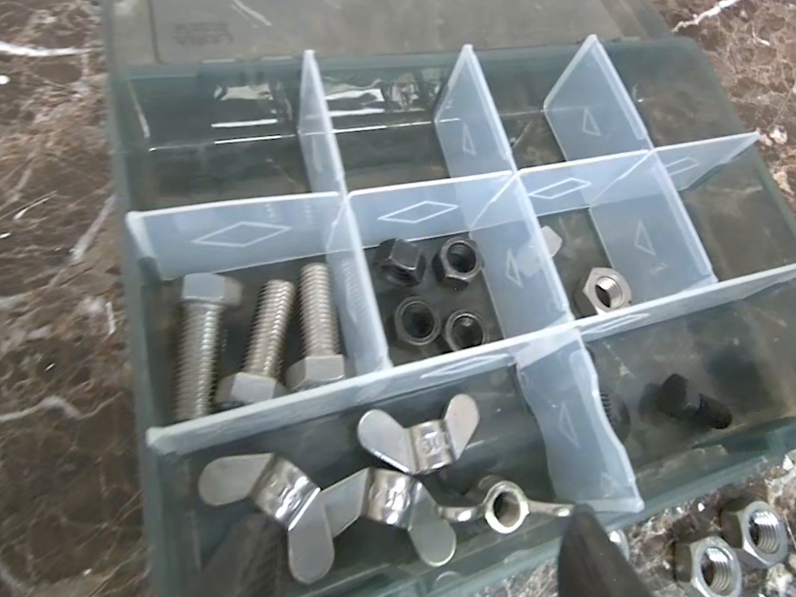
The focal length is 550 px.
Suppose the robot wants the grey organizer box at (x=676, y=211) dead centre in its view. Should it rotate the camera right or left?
right

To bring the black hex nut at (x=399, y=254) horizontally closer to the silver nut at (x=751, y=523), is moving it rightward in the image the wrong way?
no

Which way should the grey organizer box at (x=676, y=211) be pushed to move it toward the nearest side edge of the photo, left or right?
right

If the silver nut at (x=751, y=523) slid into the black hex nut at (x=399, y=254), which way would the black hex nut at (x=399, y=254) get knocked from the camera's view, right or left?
left

